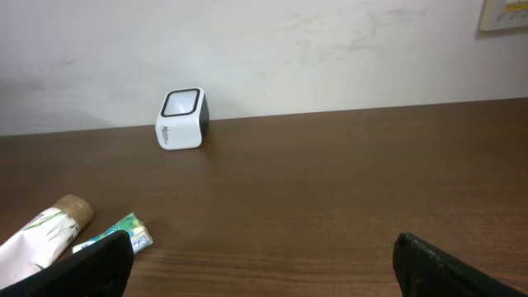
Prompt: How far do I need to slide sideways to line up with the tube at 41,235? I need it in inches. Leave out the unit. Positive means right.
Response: -10

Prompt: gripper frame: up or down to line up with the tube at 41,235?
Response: down

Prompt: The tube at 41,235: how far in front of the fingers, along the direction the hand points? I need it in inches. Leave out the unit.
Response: 6

